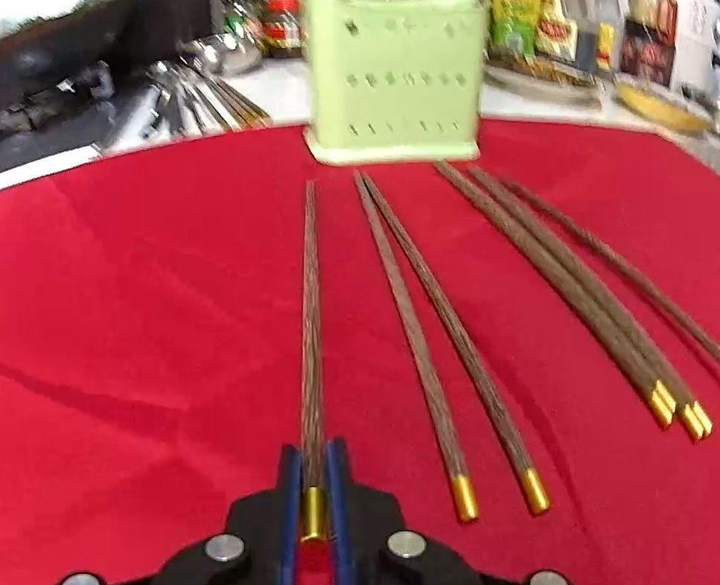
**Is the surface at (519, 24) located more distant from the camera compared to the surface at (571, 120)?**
yep

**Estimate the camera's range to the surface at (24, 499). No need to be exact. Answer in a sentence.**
From where the picture was taken, the surface at (24, 499) is about 132 mm away.

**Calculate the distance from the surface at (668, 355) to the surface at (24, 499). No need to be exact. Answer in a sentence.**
The distance from the surface at (668, 355) to the surface at (24, 499) is 312 mm.

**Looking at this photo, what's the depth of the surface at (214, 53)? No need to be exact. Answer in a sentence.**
Seen from the camera, the surface at (214, 53) lies at a depth of 597 mm.

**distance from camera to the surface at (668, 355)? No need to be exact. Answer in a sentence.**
From the lens, the surface at (668, 355) is about 205 mm away.

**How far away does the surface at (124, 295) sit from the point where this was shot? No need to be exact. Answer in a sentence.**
Along the camera's viewing axis, the surface at (124, 295) is 226 mm out.

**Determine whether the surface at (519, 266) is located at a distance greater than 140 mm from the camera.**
yep

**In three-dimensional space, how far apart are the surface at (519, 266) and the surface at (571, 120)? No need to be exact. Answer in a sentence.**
The estimated distance from the surface at (571, 120) to the surface at (519, 266) is 352 mm.

